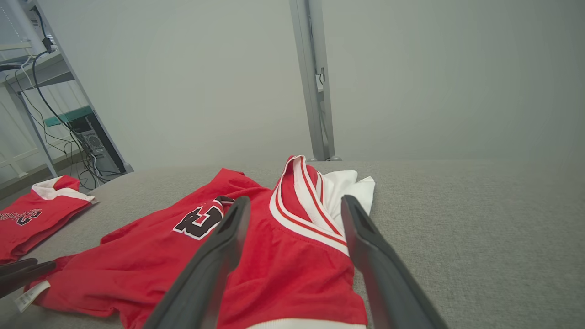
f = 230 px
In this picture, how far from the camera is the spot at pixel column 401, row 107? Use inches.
22.5in.

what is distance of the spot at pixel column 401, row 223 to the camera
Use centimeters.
23.8cm.

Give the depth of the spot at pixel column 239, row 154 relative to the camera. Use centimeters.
81.2cm.

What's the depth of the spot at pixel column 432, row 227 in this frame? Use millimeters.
227mm.

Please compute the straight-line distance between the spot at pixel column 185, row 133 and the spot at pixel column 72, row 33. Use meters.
0.507m.

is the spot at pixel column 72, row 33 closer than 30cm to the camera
No.

